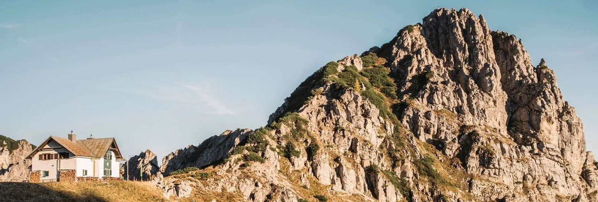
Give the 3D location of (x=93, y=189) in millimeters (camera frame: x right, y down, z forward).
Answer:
(-25367, 10871, 73350)

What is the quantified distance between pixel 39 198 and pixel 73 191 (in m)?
5.86

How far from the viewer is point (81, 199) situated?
2723 inches

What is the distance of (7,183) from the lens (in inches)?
2611

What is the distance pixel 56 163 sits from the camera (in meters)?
79.3

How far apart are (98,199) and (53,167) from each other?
12.3 m

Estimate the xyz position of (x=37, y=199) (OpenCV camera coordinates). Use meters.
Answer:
(-28.29, 10.59, 64.40)

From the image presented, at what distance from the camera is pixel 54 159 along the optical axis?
261 feet

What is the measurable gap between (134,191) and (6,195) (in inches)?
745

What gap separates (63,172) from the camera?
7863 centimetres

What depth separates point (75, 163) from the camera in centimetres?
7895

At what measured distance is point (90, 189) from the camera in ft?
239

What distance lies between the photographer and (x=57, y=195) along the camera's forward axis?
67.2 metres

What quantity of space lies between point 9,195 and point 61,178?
1555 centimetres

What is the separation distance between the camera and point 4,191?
208 feet

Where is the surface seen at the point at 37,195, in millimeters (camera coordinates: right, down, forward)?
(-28729, 10358, 65206)
